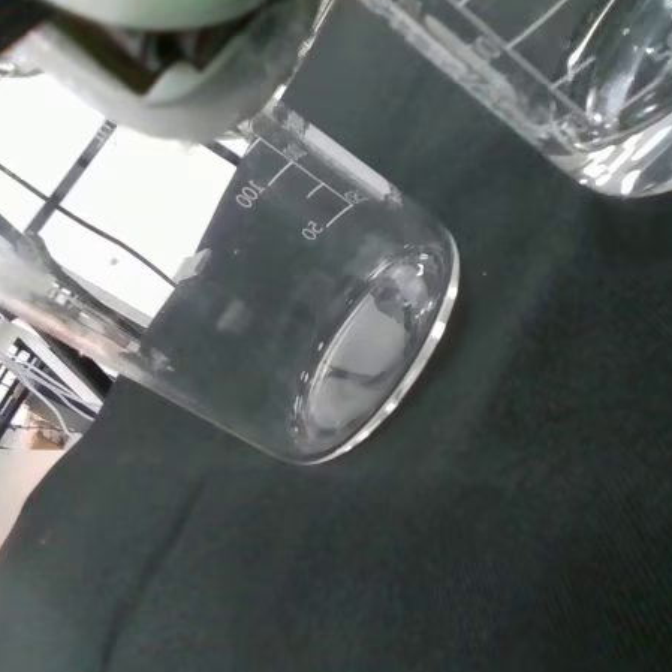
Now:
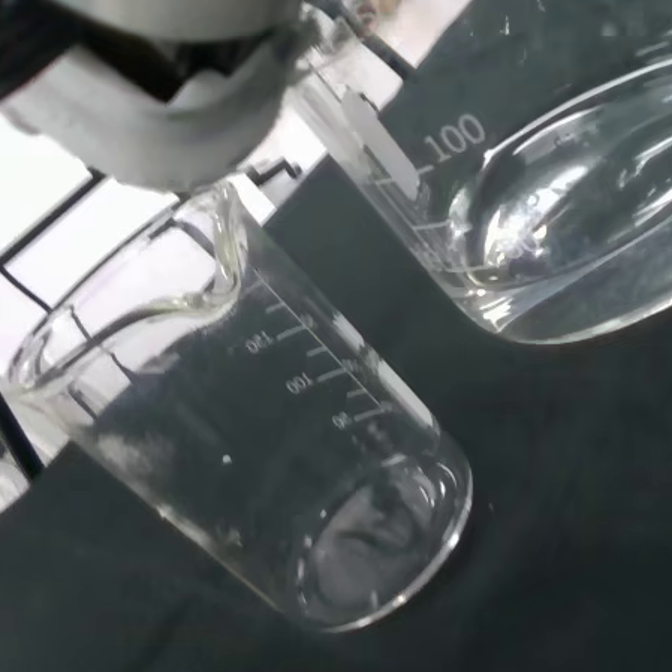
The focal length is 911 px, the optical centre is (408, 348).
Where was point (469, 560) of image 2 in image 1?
[459, 345]
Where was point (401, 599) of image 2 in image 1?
[391, 404]
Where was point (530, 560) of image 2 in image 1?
[520, 320]
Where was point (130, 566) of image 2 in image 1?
[163, 459]
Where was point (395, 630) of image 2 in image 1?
[387, 439]
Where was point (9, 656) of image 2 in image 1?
[67, 572]
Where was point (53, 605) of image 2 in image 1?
[102, 515]
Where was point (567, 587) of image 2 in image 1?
[559, 333]
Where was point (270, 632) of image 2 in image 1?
[274, 479]
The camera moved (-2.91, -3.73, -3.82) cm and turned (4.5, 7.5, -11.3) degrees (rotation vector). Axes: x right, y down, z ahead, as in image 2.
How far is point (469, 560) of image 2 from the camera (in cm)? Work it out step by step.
Same point in image 1: (459, 345)
Lens distortion: small
With the camera's turn undone = (459, 345) rotated by (-4.5, -7.5, 11.3) degrees = (333, 415)
Disparity in y = 415 - 560 = -145 px
Pixels from centre = 415 - 348 = 67 px
Depth = (focal length * move down - pixels from centre * move ahead) / disparity = (911 * (-3.73) - 67 * (-3.82)) / (-145) = (-3398.03 - (-255.94)) / (-145) = -3142.09 / (-145) = 21.7 cm
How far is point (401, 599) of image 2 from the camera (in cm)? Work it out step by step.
Same point in image 1: (391, 404)
Lens distortion: small
With the camera's turn undone = (391, 404) rotated by (-4.5, -7.5, 11.3) degrees = (253, 461)
Disparity in x = 253 - 401 = -148 px
Pixels from centre = 253 - 408 = -155 px
Depth = (focal length * move right - pixels from centre * move ahead) / disparity = (911 * (-2.91) - (-155) * (-3.82)) / (-148) = (-2651.01 - 592.1) / (-148) = -3243.11 / (-148) = 21.9 cm
